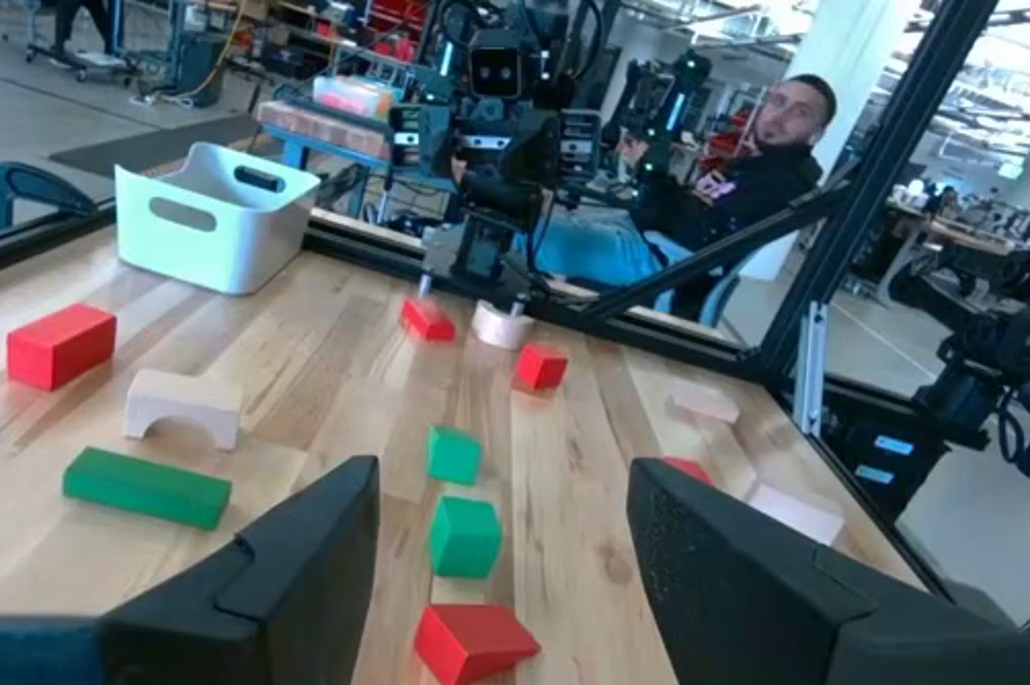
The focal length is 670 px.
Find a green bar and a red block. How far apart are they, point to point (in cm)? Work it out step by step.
Green bar: at (115, 480), depth ~ 32.4 cm
Red block: at (62, 345), depth ~ 39.2 cm
Gap across the image ~ 9.6 cm
Depth gap = 39.2 - 32.4 = 6.8 cm
Total distance = sqrt(gap across the image**2 + depth gap**2) = sqrt(9.6**2 + 6.8**2) = 11.8 cm
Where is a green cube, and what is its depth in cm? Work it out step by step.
Location: (466, 530)
Edge pixels: (462, 575), (468, 499)
Size in the image = sqrt((468 - 462)**2 + (575 - 499)**2) = 76 px
Actual size ~ 4.0 cm
Depth = focal length * actual size / size in the image = 670 * 4.0 / 76 = 35.3 cm
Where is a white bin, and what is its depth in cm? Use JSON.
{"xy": [216, 216], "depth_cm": 54.9}
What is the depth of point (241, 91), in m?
4.913
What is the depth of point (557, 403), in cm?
58.3
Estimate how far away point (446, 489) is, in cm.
42.2
